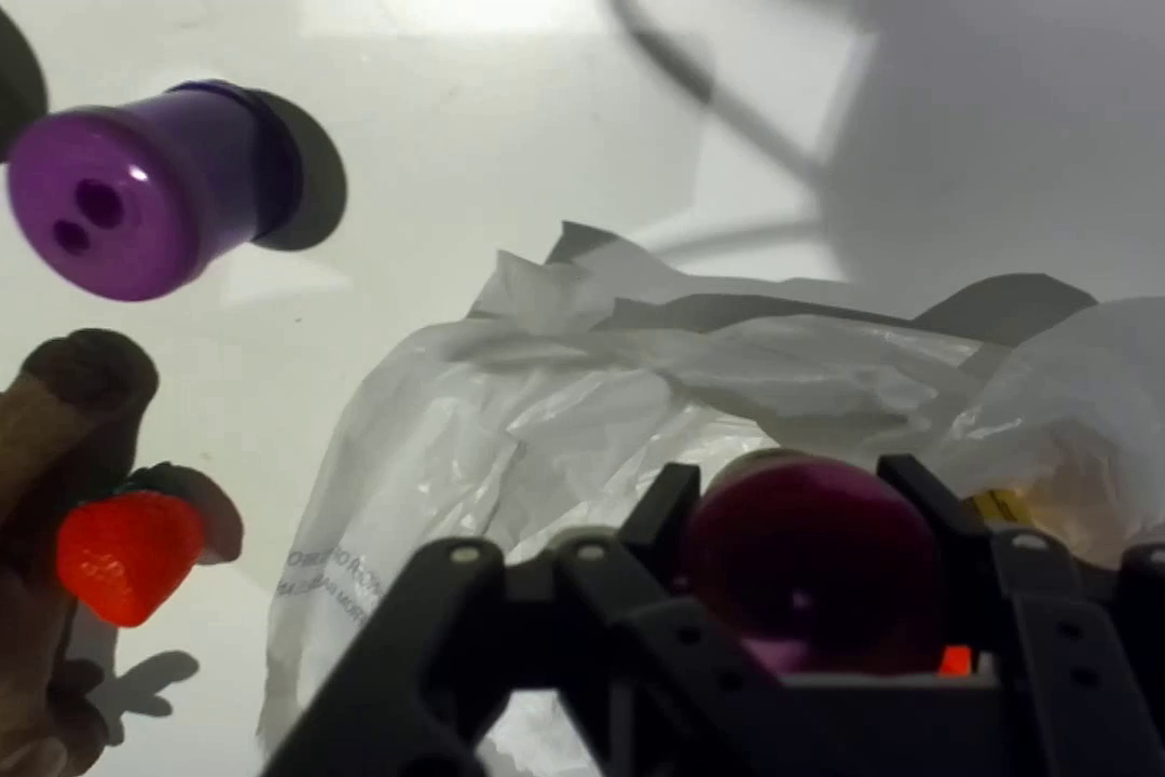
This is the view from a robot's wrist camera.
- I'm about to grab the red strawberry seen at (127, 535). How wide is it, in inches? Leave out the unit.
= 1.6
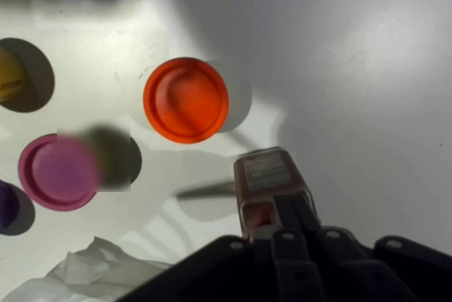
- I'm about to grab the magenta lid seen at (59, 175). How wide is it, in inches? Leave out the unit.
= 2.0
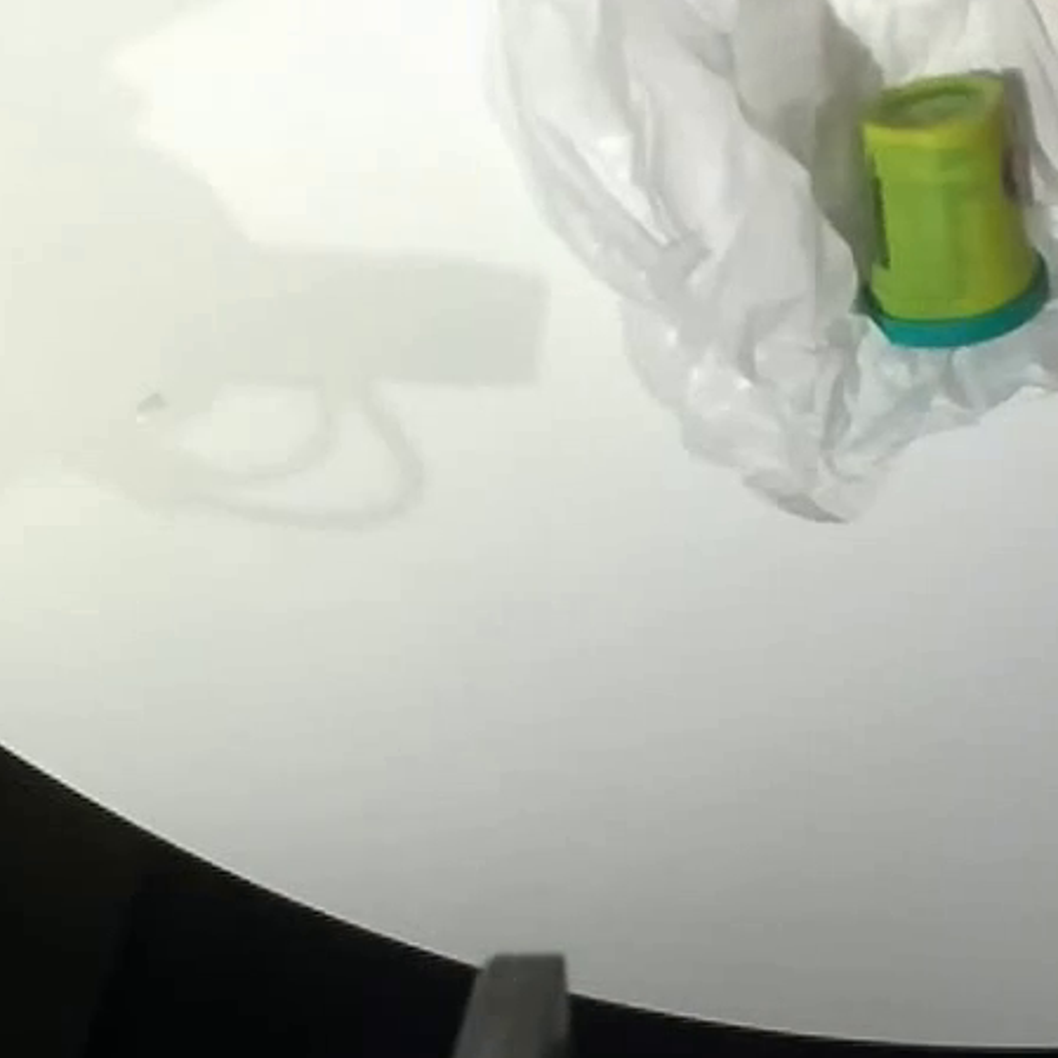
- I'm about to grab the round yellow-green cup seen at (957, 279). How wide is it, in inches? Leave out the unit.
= 1.5
